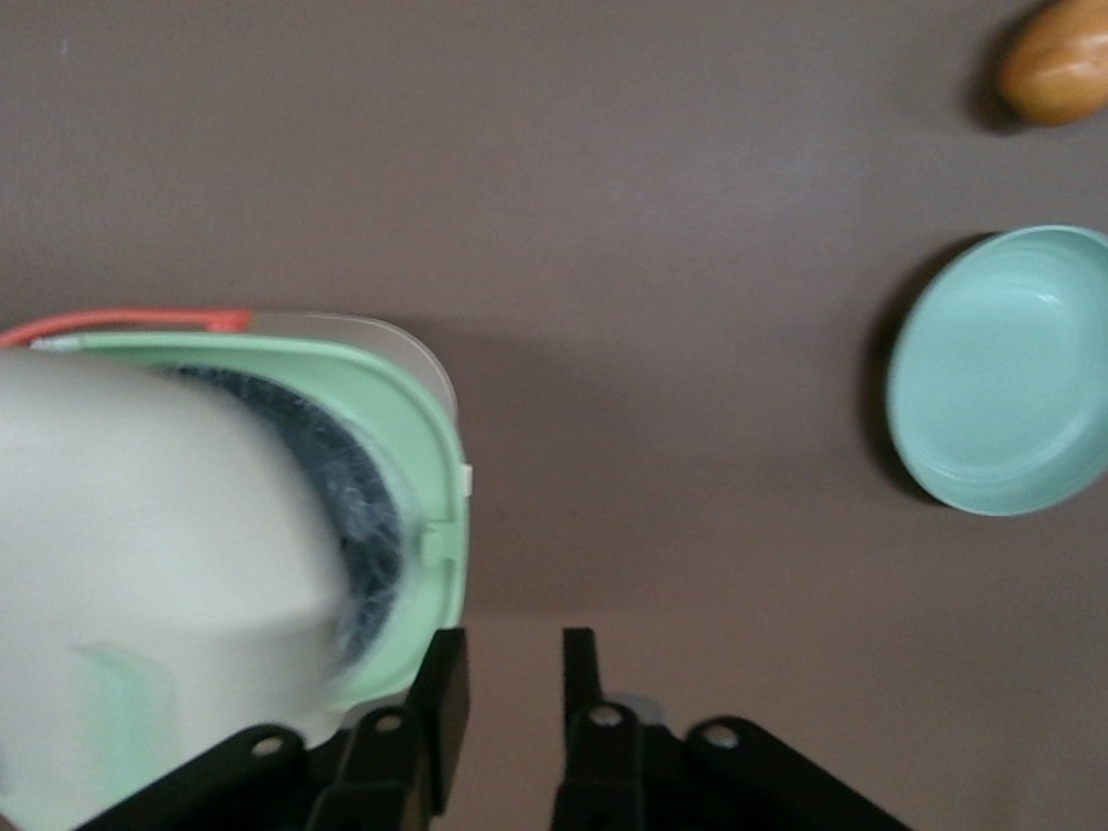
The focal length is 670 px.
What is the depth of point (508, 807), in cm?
49.2
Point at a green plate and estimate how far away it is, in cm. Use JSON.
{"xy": [998, 371], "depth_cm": 45.9}
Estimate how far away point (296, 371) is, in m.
0.240
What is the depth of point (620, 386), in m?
0.431
